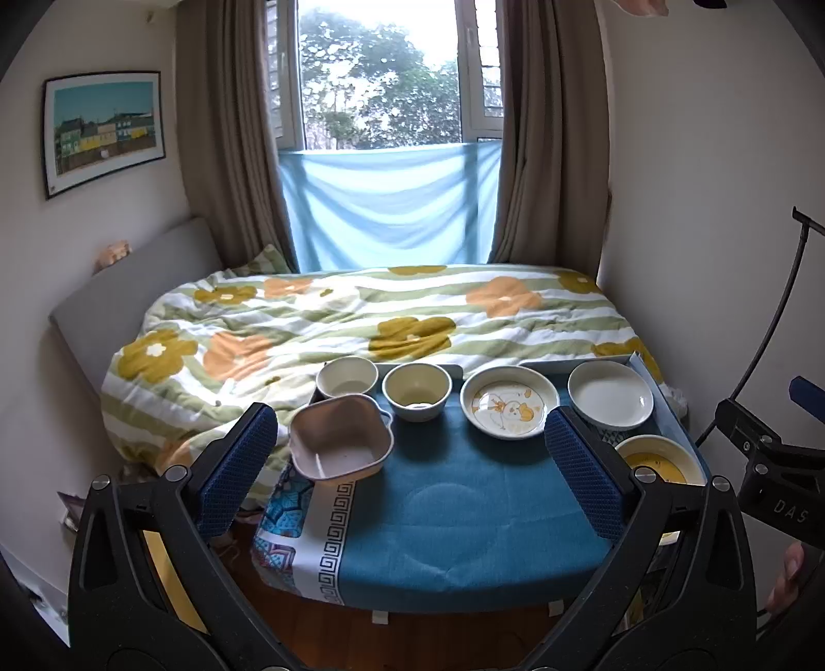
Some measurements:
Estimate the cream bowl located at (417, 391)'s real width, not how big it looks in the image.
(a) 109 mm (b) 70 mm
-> a
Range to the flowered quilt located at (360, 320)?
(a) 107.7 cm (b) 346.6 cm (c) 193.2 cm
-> a
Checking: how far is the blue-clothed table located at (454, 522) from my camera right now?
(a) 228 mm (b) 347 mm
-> b
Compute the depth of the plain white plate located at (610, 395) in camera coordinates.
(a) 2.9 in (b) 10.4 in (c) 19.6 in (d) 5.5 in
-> c
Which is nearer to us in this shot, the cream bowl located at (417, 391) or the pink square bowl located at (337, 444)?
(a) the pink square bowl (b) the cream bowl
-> a
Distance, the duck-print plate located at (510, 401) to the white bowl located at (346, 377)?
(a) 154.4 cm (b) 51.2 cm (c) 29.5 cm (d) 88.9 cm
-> c
